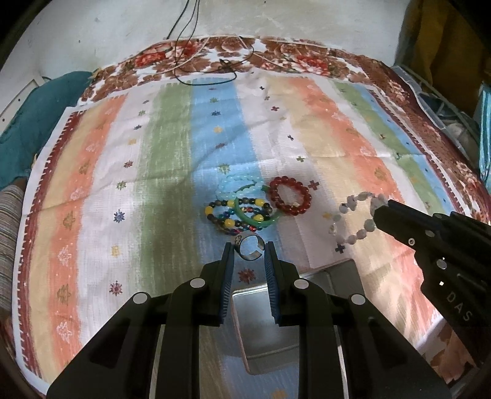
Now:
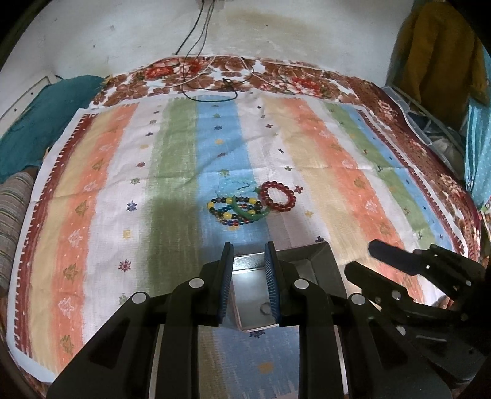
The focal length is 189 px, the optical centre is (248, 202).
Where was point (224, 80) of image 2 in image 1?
[221, 61]
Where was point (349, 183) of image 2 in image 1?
[369, 174]
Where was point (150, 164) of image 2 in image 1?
[139, 162]
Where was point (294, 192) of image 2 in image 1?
[308, 189]
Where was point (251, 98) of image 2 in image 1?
[252, 79]
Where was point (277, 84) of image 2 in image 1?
[280, 63]
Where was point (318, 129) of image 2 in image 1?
[331, 111]
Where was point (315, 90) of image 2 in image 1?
[323, 69]
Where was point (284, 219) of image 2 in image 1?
[299, 224]
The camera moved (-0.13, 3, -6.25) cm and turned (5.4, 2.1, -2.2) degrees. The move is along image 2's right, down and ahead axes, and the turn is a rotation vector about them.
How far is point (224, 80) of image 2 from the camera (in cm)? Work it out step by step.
In image 1: (221, 61)
Lens distortion: too large to triangulate
Depth ≈ 65.7 cm
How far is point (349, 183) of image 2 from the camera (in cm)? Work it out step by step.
In image 1: (369, 174)
Lens distortion: too large to triangulate
Depth ≈ 41.3 cm
